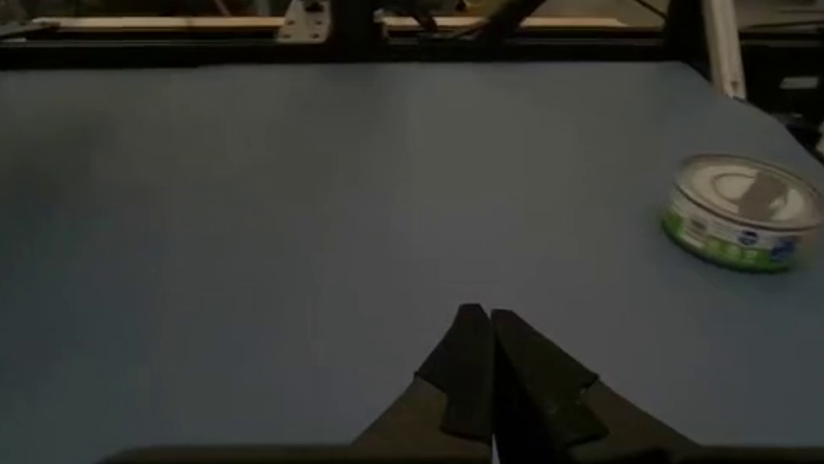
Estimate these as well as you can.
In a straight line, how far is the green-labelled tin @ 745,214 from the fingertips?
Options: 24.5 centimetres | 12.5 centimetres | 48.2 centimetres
24.5 centimetres
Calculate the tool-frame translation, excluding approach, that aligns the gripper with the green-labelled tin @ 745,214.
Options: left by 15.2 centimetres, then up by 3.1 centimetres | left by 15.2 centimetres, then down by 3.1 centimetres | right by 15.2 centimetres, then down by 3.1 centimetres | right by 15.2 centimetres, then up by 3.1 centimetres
right by 15.2 centimetres, then down by 3.1 centimetres
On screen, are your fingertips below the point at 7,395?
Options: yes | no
no
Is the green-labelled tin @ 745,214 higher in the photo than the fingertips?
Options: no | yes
yes
